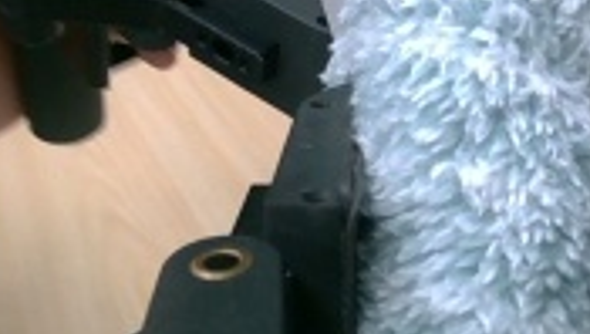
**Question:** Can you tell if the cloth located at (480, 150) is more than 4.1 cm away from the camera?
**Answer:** Yes.

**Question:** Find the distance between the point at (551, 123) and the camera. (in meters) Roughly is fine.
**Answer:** That's 0.08 m.

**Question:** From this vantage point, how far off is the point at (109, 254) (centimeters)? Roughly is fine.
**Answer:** I'd estimate 37 cm.

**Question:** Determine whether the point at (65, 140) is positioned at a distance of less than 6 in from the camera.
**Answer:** No.

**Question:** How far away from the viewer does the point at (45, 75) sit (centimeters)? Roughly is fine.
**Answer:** Approximately 22 cm.

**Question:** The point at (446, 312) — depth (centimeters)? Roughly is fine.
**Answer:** About 8 cm.

